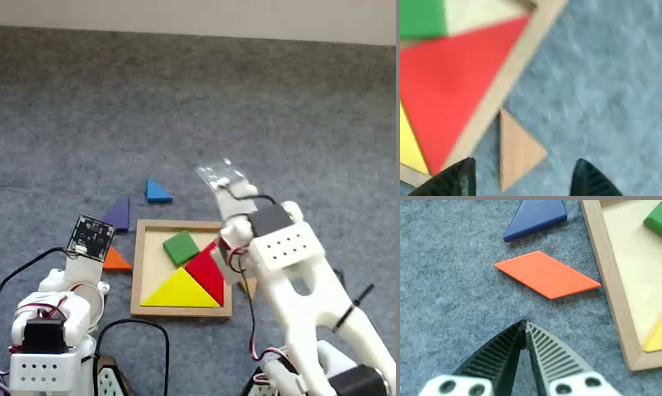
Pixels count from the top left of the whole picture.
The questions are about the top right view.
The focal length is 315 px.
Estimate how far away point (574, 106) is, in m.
0.16
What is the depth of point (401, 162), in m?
0.17
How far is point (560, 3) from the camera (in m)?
0.14
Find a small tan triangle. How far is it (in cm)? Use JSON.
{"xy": [517, 149], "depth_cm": 16.4}
